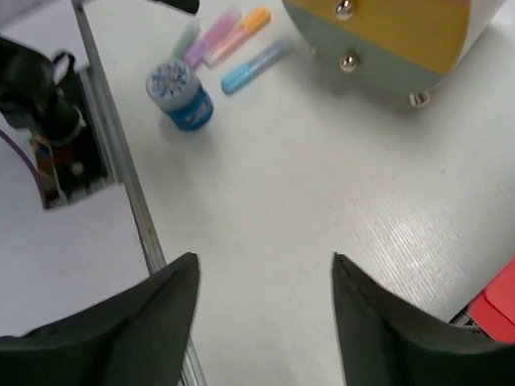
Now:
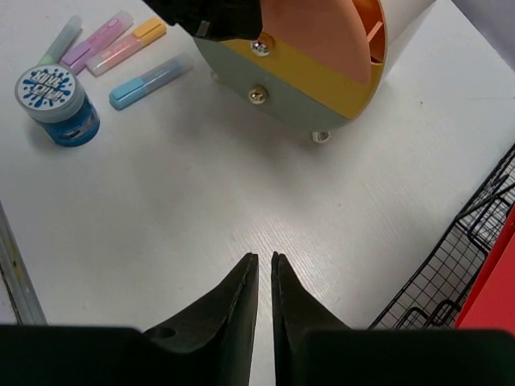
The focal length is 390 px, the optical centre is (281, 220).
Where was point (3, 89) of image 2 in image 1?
[141, 89]
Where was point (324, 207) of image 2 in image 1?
[426, 175]
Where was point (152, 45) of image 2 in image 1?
[258, 32]
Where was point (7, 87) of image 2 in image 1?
[140, 84]
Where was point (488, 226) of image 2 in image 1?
out of view
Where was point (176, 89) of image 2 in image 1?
[278, 71]
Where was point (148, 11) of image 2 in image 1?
[254, 2]
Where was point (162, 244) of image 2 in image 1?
[265, 213]
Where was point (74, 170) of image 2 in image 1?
[193, 151]
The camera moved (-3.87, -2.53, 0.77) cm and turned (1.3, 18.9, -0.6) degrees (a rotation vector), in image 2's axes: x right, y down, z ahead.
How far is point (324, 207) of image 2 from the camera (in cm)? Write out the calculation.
Same point in image 1: (426, 175)
Lens distortion: small
Without the rotation = (426, 175) rotated by (-1.3, -18.9, 0.6) degrees = (291, 187)
Parallax in x = 291 − 324 = -33 px
Pixels from centre = 291 − 281 = 10 px
Depth = (focal length × move right − pixels from centre × move ahead) ÷ parallax = (390 × (-3.87) − 10 × 0.77) ÷ (-33) = (-1509.3 − 7.7) ÷ (-33) = -1517 ÷ (-33) = 46.0 cm
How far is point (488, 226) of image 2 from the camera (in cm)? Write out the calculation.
Same point in image 1: out of view, so can't triangulate
Depth ≈ 47.7 cm
